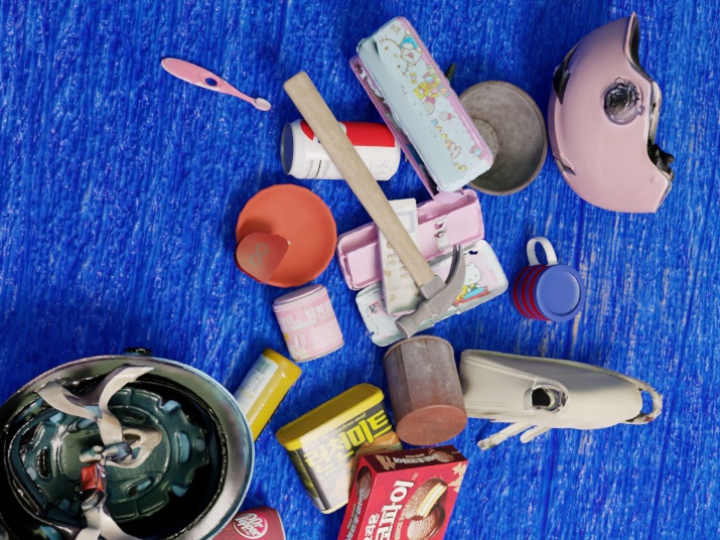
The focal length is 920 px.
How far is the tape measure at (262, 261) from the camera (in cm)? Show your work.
Opposite edges: (279, 235), (253, 278)
True size across the line of sight: about 5.8 cm
Size in the image = sqrt((279 - 253)^2 + (278 - 235)^2) = 50 px
Distance from the camera = focal length * true size / size in the image = 920 * 5.8 / 50 = 106.7 cm
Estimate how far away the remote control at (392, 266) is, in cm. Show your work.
Opposite edges: (396, 199), (400, 316)
True size across the line of sight: about 14.2 cm
Size in the image = sqrt((400 - 396)^2 + (316 - 199)^2) = 117 px
Distance from the camera = focal length * true size / size in the image = 920 * 14.2 / 117 = 111.7 cm
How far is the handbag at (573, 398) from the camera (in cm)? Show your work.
Opposite edges: (468, 416), (652, 387)
True size across the line of sight: about 23.7 cm
Size in the image = sqrt((652 - 468)^2 + (416 - 387)^2) = 186 px
Distance from the camera = focal length * true size / size in the image = 920 * 23.7 / 186 = 117.2 cm
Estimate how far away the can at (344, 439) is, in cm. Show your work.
Opposite edges: (298, 475), (390, 421)
True size across the line of sight: about 12.9 cm
Size in the image = sqrt((390 - 298)^2 + (475 - 421)^2) = 107 px
Distance from the camera = focal length * true size / size in the image = 920 * 12.9 / 107 = 110.9 cm
